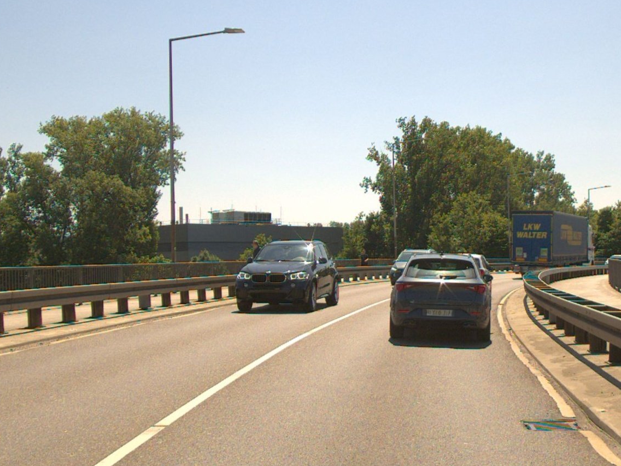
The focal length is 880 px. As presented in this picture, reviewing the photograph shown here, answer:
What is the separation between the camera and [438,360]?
1237 centimetres

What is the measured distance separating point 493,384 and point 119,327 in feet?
29.6

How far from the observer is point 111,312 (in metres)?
20.5

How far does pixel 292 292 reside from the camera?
22091mm

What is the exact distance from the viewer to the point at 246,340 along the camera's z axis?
1500 centimetres

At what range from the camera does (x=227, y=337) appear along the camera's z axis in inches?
608

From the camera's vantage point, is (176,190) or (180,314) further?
(176,190)

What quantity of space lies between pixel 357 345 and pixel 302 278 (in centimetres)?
807

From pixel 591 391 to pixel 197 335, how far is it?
8479mm

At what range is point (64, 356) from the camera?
41.7 ft

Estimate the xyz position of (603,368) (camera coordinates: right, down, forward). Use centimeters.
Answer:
(349, 155, 1031)

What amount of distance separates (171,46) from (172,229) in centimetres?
604

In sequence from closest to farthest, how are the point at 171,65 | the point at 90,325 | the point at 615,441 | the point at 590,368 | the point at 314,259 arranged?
the point at 615,441, the point at 590,368, the point at 90,325, the point at 314,259, the point at 171,65

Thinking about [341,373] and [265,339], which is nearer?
[341,373]

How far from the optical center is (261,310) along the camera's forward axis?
23101 millimetres

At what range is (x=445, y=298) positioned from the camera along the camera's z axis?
45.5ft

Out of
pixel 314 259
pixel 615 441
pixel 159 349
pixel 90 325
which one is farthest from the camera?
pixel 314 259

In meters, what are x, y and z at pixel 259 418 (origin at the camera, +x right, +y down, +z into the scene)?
(-0.44, 1.57, 7.89)

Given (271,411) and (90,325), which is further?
(90,325)

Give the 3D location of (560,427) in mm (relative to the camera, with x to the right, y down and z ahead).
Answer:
(2196, 1636, 7638)

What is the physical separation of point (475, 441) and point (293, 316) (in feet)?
45.5

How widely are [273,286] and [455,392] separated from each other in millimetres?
13246

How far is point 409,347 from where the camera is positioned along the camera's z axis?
13.9m
